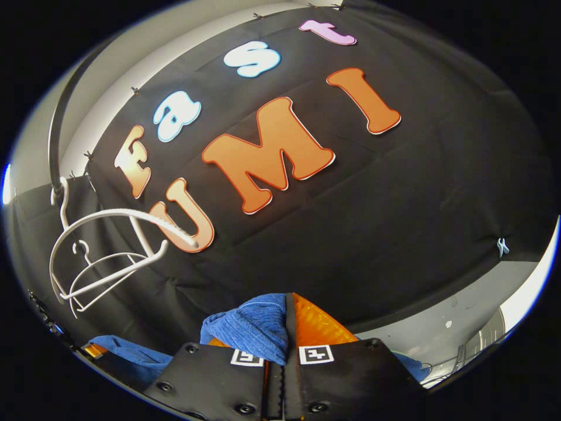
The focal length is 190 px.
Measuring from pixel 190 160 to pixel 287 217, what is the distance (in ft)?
1.416

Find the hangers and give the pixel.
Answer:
(100, 256)

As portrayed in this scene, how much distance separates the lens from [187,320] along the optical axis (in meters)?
0.655

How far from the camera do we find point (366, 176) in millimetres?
570

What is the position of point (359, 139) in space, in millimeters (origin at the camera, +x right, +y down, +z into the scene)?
(262, -267, 542)

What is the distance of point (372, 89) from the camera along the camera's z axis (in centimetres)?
48.5

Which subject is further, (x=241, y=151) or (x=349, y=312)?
(x=349, y=312)

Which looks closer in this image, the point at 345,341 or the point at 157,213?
the point at 345,341

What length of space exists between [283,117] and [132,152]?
2.205 ft

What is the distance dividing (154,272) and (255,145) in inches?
28.79

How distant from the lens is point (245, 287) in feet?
2.406

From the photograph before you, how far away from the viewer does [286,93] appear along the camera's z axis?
21.03 inches

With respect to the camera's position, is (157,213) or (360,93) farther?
(157,213)

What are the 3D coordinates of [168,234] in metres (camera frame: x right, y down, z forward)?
(-0.477, 0.111, 0.689)

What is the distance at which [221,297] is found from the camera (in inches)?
29.46

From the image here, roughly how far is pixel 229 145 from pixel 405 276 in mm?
944

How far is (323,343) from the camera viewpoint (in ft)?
0.221

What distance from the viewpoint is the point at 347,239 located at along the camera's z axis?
0.634 meters
